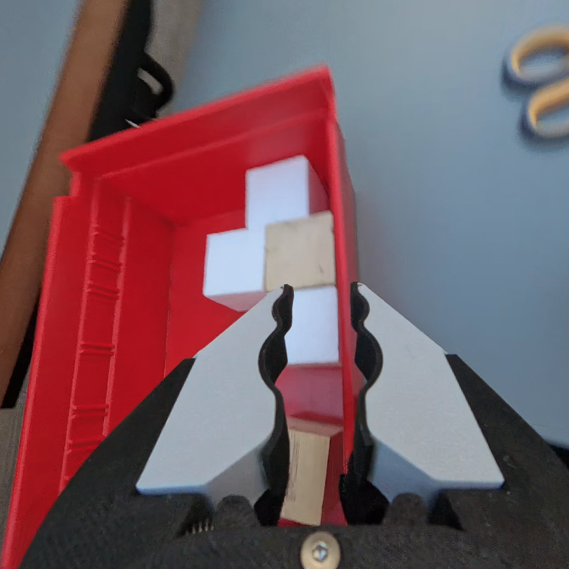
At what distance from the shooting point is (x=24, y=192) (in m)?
0.296

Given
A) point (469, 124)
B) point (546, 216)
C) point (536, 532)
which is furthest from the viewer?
point (469, 124)

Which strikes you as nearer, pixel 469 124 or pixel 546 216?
pixel 546 216

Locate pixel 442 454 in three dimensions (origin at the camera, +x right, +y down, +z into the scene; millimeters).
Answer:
(32, 35, 62)

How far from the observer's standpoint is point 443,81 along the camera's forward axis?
28.2cm

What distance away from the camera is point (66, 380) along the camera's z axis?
0.832ft

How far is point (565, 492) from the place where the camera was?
0.052 metres

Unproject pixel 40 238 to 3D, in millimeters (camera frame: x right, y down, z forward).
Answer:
(-191, -34, 305)

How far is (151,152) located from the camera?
0.896 ft

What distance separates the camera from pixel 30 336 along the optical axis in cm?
33.0

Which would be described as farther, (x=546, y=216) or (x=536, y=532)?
(x=546, y=216)

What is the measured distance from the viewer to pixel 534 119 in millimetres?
235

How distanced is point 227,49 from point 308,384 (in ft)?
1.189

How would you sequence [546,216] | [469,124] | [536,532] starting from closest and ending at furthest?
[536,532], [546,216], [469,124]

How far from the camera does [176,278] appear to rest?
34.5 cm

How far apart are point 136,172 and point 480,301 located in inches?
11.03

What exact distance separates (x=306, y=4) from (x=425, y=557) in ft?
1.481

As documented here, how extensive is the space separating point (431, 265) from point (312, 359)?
0.389ft

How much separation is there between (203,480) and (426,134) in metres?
0.297

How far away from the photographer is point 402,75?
0.300m

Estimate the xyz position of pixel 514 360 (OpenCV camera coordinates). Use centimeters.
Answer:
(15.7, 5.2, 20.6)

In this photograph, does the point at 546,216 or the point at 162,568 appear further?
the point at 546,216

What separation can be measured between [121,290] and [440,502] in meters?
0.294
